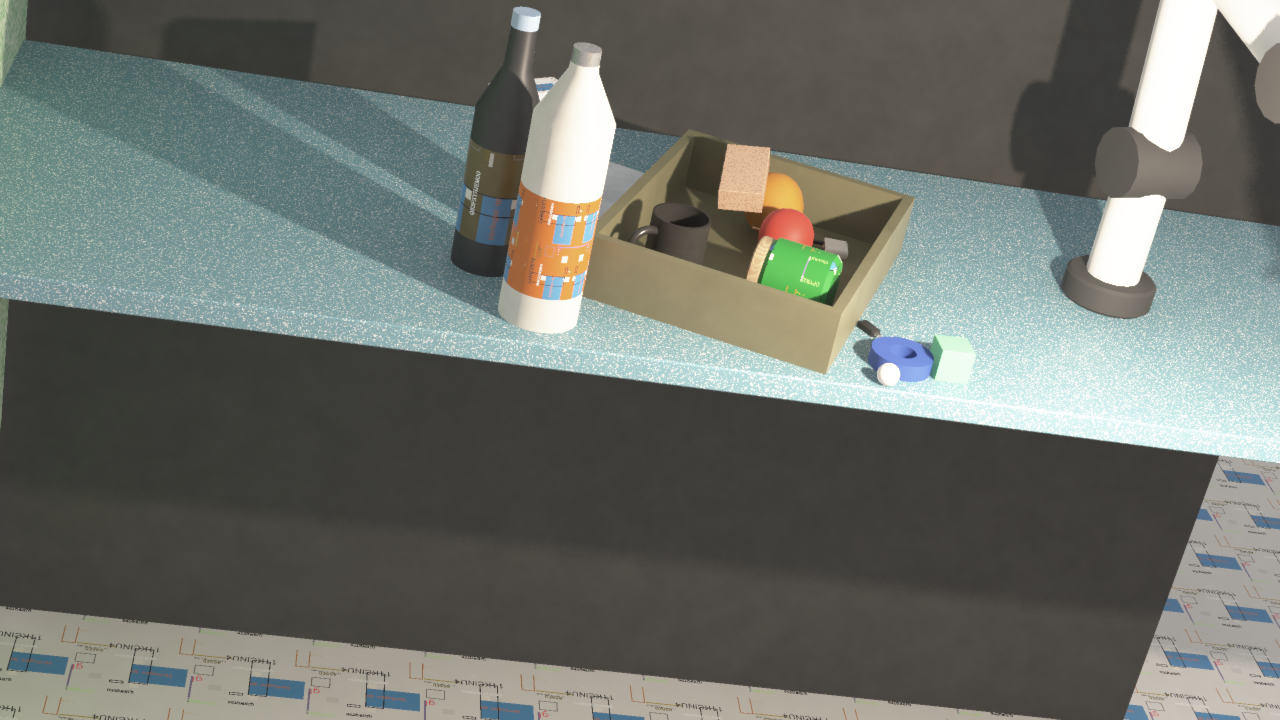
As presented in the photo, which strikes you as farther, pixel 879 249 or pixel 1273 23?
pixel 879 249

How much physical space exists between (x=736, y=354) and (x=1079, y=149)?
906mm

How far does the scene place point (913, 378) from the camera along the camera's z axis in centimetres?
238.3

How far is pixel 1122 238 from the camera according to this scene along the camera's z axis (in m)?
2.625

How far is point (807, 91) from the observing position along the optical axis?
9.747ft

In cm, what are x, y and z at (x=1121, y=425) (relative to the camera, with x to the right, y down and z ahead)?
(53.7, 7.3, 240.2)

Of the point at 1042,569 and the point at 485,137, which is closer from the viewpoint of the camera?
the point at 485,137

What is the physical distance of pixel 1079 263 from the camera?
8.829ft

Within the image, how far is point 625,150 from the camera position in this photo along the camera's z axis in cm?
283.1

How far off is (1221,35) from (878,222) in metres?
0.650

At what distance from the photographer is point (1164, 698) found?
3646mm

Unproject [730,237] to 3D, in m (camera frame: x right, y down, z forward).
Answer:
(0.111, -0.150, 2.636)

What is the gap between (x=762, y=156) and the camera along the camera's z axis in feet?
8.575

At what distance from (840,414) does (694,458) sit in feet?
0.750

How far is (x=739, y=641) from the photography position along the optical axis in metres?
3.402

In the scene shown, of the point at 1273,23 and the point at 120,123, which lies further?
the point at 120,123

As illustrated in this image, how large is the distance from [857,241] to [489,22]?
23.37 inches
